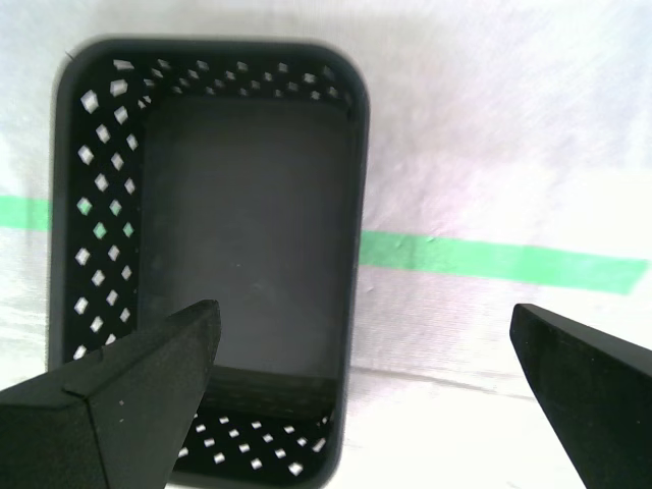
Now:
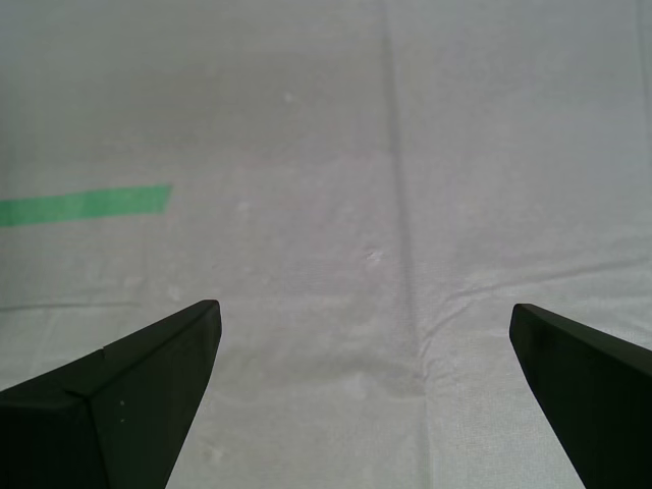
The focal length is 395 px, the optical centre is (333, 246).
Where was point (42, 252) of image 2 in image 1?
[445, 311]
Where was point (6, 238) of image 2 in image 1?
[401, 284]
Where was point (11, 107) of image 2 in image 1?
[447, 111]
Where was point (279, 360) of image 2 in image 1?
out of view
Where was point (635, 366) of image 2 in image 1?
on the gripper
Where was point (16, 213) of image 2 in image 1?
[422, 254]
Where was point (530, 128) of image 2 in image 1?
out of view
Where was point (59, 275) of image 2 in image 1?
[462, 346]
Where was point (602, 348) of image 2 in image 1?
on the gripper
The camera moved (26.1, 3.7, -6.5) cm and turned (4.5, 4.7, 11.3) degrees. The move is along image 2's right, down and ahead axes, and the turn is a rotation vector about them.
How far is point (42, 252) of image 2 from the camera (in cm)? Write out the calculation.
In image 1: (445, 311)
Lens distortion: small
With the camera's turn undone = (445, 311) rotated by (-4.5, -4.7, -11.3) degrees = (426, 321)
Parallax in x = 426 - 42 = 384 px
Pixels from centre = 426 - 333 = 93 px
Depth = (focal length · move right - pixels from centre · move ahead) / parallax = (395 · 26.1 - 93 · (-6.5)) / 384 = (10309.5 - (-604.5)) / 384 = 10914 / 384 = 28.4 cm
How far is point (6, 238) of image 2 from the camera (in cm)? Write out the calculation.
In image 1: (401, 284)
Lens distortion: small
With the camera's turn undone = (401, 284) rotated by (-4.5, -4.7, -11.3) degrees = (378, 304)
Parallax in x = 378 - 6 = 372 px
Pixels from centre = 378 - 333 = 45 px
Depth = (focal length · move right - pixels from centre · move ahead) / parallax = (395 · 26.1 - 45 · (-6.5)) / 372 = (10309.5 - (-292.5)) / 372 = 10602 / 372 = 28.5 cm
